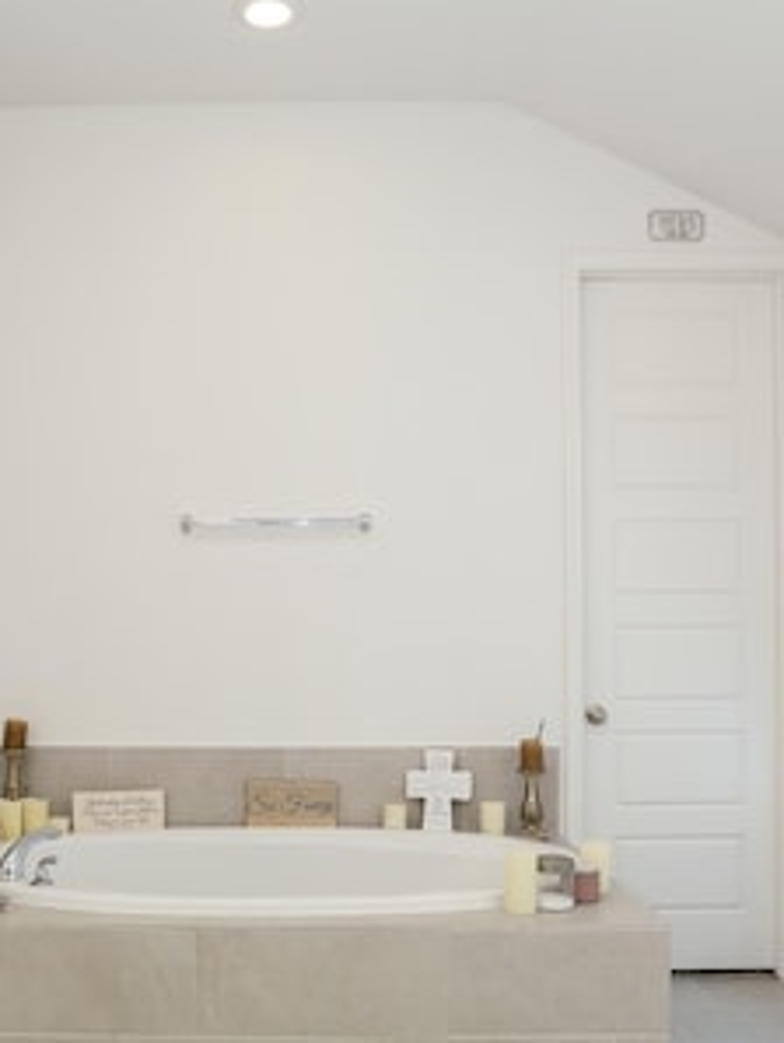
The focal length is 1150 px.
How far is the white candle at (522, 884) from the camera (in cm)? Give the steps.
Opposite edges: (523, 843), (519, 915)
Physical size ≈ 16.7 cm
Size in the image = √((523 − 519)² + (915 − 843)²) = 72 px
Depth = focal length × physical size / size in the image = 1150 × 16.7 / 72 = 266.7 cm
